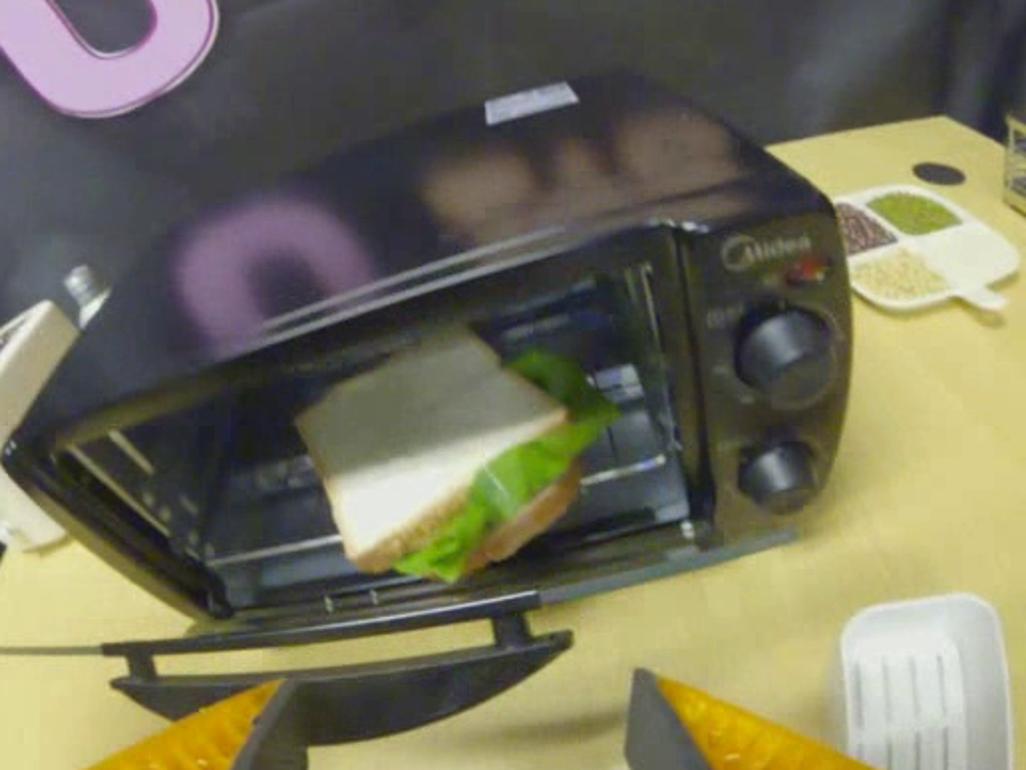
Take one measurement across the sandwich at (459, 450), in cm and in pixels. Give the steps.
Actual size ≈ 12.0 cm
Edge pixels: (333, 518), (589, 381)
Apparent size = √((589 − 333)² + (518 − 381)²) = 290 px
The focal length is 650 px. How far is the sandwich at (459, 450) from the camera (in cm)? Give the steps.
Depth = focal length × actual size ÷ apparent size = 650 × 12.0 ÷ 290 = 26.9 cm
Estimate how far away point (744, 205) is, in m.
0.171
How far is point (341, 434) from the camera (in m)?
0.285
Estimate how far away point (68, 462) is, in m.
0.247
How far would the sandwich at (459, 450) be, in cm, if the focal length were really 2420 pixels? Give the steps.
Depth = focal length × actual size ÷ apparent size = 2420 × 12.0 ÷ 290 = 100.1 cm
